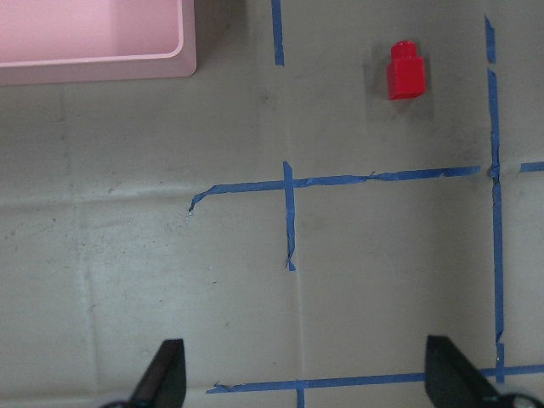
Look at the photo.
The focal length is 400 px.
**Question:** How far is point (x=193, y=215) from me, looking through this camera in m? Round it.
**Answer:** 0.46

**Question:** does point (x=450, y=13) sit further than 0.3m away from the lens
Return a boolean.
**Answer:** True

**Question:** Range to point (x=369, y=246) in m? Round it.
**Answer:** 0.46

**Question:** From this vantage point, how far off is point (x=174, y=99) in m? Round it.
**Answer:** 0.45

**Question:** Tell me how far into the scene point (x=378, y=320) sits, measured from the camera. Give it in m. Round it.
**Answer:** 0.47

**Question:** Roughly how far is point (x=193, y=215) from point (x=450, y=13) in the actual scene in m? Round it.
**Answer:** 0.37

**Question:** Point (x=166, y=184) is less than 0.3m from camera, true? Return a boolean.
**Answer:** False

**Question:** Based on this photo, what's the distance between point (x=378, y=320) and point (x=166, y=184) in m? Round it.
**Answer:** 0.30

